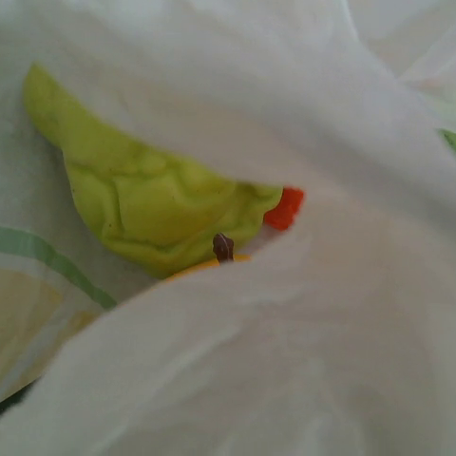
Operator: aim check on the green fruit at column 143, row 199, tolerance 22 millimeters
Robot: no
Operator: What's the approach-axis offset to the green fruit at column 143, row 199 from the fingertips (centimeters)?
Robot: 3.0
